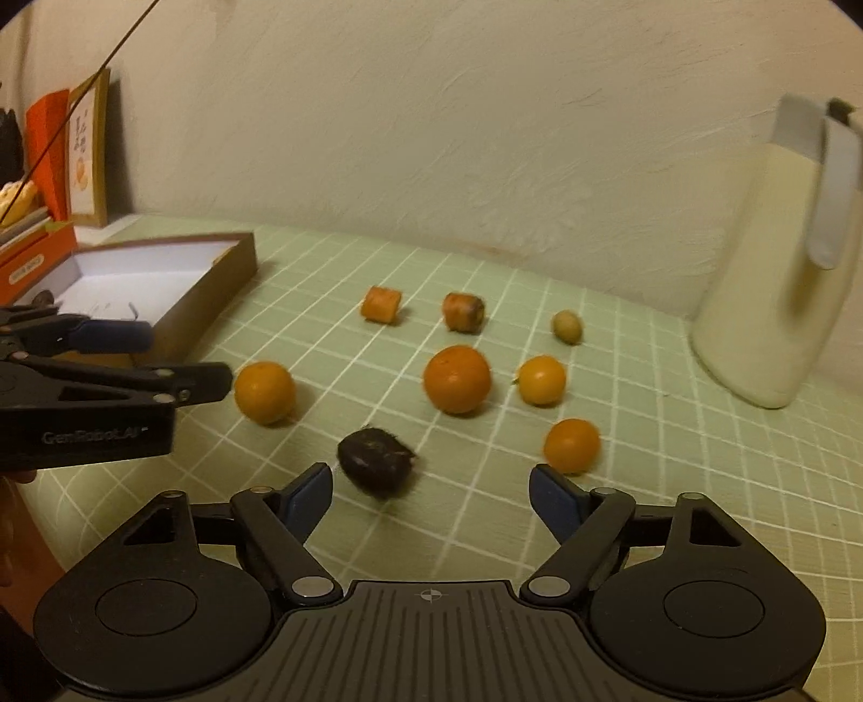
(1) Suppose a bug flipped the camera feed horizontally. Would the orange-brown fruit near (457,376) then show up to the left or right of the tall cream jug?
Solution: right
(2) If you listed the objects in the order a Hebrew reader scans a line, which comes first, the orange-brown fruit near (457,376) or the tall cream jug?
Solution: the tall cream jug
